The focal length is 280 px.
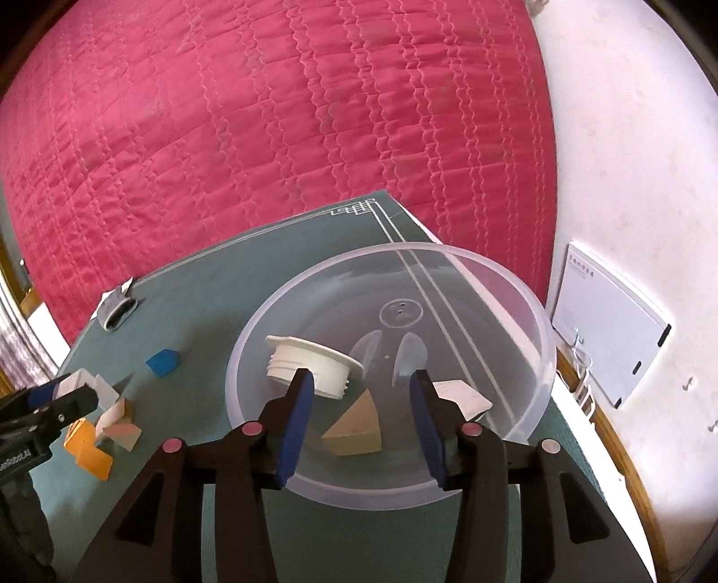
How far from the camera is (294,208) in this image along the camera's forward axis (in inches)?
20.97

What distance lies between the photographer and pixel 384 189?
0.534 m

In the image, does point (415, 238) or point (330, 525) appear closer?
point (330, 525)

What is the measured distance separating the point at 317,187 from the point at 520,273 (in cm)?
60.0

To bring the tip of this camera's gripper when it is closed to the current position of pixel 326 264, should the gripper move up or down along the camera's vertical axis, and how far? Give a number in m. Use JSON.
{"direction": "up", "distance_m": 0.074}

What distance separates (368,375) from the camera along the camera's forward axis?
19.0 centimetres

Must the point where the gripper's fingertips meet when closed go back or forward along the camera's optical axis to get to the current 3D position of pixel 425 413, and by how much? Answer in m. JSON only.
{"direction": "back", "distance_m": 0.042}

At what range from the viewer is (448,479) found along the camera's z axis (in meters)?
0.061

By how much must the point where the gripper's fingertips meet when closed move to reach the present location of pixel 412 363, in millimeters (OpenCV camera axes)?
(36, 6, 61)

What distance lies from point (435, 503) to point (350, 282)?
7.94 inches

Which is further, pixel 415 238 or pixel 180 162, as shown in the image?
pixel 180 162

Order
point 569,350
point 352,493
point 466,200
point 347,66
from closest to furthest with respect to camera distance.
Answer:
point 352,493
point 347,66
point 466,200
point 569,350

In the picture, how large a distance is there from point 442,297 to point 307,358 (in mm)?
139

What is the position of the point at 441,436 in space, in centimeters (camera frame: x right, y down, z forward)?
(2.4, 3.9, 7.2)

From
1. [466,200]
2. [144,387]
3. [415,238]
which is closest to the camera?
[144,387]

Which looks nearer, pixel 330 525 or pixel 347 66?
pixel 330 525

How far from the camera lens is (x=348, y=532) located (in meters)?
0.110

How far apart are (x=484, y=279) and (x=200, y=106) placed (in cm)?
57.7

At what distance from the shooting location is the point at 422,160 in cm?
51.0

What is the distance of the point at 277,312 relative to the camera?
9.16 inches

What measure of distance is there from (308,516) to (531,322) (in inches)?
7.29

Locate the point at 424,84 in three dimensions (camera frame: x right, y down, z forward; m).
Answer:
(0.129, -0.441, 0.415)

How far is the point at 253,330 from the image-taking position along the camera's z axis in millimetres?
211

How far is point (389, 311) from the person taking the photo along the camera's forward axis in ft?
0.780

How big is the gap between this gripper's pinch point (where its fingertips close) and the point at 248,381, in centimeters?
9.6

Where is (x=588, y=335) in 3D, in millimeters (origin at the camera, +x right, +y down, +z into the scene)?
(675, 95, 608)

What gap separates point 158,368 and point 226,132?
44.8cm
